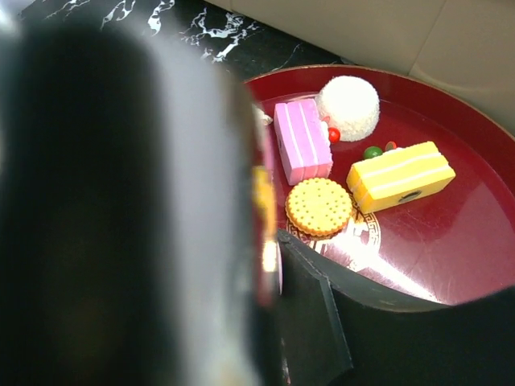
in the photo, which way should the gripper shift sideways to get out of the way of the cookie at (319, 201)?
left
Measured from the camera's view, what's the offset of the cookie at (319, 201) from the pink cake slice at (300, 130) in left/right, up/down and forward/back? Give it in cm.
1.1 right / 5.6 down / 1.1 back
